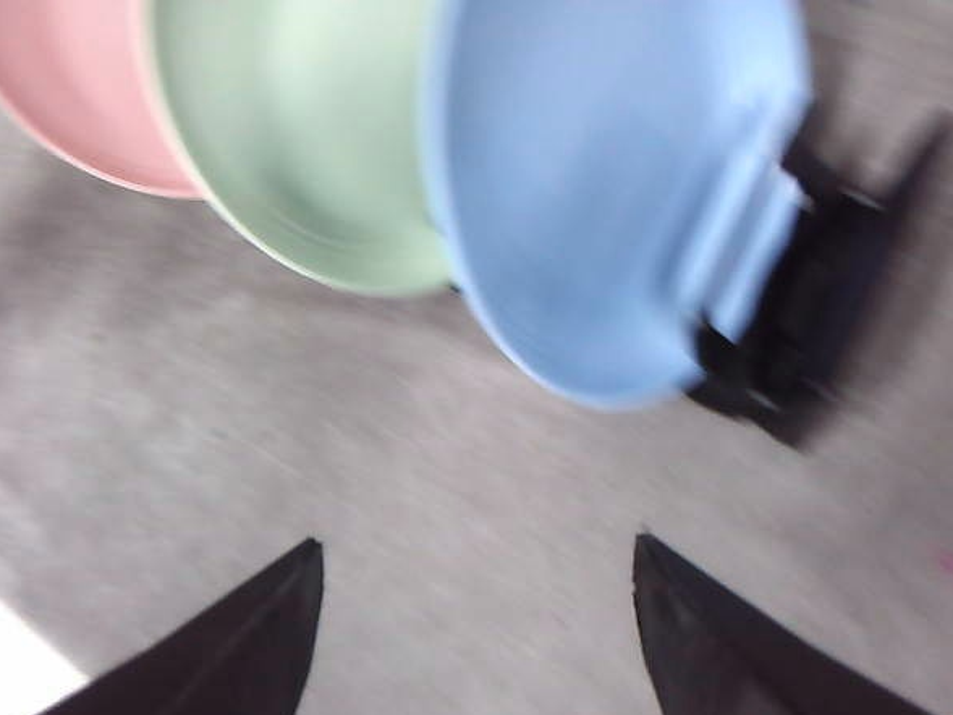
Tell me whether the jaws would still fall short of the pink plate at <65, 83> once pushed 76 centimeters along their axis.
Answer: no
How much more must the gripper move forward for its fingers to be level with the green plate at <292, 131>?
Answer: 24.8 centimeters
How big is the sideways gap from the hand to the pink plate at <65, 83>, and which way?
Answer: 21.1 centimeters to the left
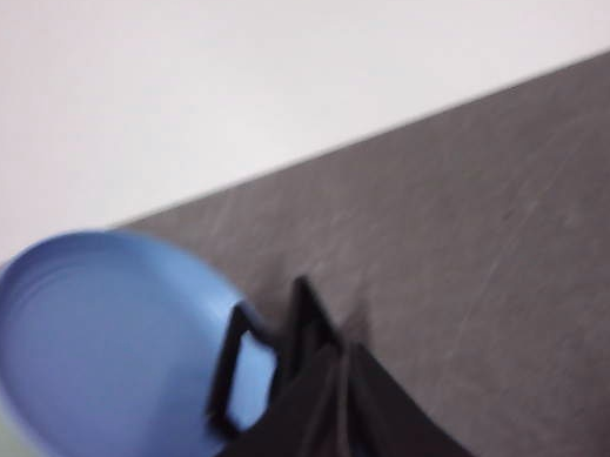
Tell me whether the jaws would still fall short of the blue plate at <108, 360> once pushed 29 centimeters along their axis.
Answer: no
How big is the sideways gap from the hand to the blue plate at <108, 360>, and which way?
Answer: 15.1 centimeters to the left
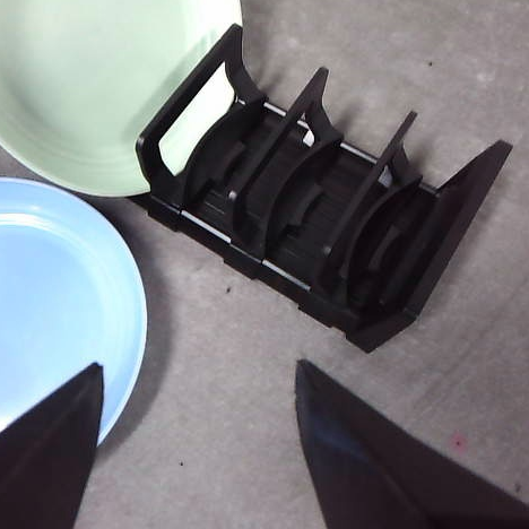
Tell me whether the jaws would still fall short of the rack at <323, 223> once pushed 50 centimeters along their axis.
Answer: no
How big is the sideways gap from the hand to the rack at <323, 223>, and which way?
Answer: 8.4 centimeters to the right
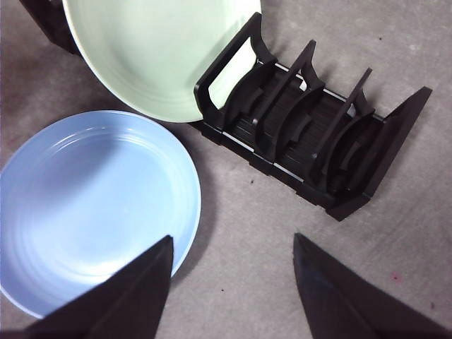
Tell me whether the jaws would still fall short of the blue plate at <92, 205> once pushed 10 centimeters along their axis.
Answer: yes
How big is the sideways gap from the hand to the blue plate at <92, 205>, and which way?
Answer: 13.7 centimeters to the left
